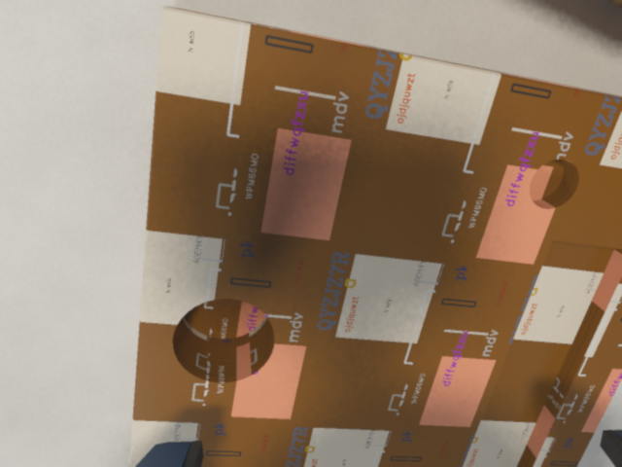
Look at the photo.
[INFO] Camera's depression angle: 65°
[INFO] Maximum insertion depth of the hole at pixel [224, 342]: 20 mm
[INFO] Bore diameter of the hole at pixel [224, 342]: 26 mm
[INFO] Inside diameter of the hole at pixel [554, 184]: 13 mm
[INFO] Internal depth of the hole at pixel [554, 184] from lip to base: 6 mm
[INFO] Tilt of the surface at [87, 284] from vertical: 90°
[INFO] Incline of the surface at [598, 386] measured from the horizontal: 0°
